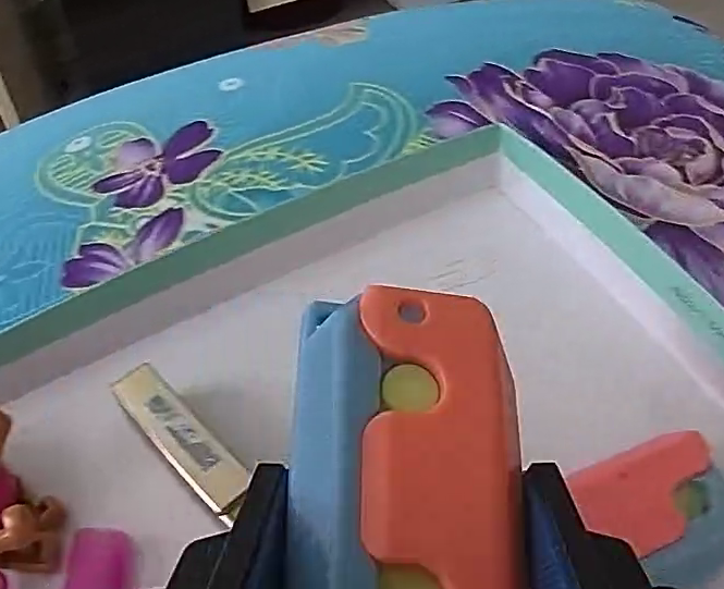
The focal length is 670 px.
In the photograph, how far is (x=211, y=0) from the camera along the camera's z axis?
1.153 m

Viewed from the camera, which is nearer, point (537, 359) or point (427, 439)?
point (427, 439)

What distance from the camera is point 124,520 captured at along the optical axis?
0.632ft

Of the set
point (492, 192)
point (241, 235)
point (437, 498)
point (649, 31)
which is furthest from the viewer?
point (649, 31)

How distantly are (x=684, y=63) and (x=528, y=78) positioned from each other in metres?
0.100

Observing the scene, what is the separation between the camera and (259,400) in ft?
0.719

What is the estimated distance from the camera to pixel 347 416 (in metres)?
0.110

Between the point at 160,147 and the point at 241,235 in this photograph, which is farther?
the point at 160,147

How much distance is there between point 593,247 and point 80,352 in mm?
195

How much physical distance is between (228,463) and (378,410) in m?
0.084

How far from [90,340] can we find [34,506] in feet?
0.228

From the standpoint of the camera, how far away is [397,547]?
9.6 cm

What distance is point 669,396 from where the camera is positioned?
0.197m

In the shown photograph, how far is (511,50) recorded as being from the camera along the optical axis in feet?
1.149

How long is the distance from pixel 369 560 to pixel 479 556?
0.68 inches

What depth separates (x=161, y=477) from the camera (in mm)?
202

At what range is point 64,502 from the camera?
0.199m

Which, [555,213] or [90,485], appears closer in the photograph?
[90,485]

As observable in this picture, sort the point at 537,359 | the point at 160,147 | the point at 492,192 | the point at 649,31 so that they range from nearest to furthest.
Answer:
1. the point at 537,359
2. the point at 492,192
3. the point at 160,147
4. the point at 649,31

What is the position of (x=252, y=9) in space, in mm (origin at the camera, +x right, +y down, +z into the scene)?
(-221, -560, 1218)

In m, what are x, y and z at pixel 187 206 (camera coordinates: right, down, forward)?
(-0.079, -0.040, 0.295)

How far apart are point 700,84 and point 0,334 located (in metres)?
0.355

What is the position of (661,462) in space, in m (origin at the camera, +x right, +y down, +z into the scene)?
(0.079, 0.044, 0.160)
